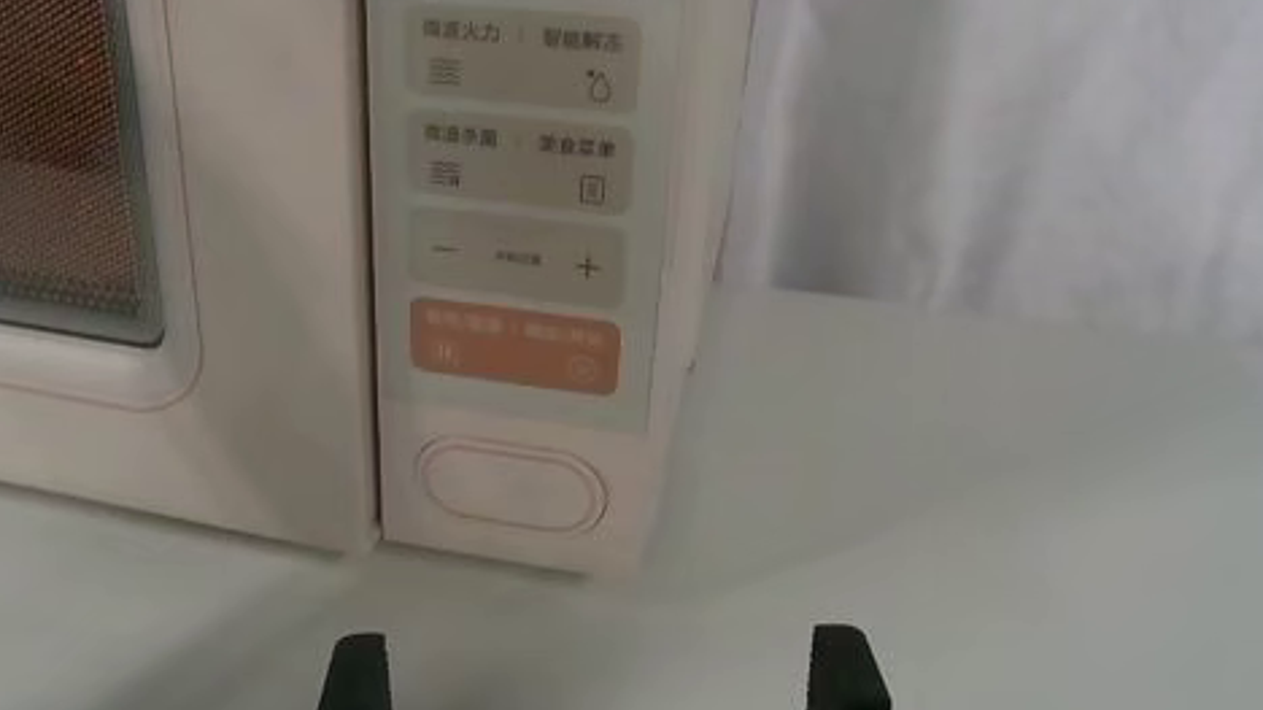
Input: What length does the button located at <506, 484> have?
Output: Best guess, 56 millimeters.
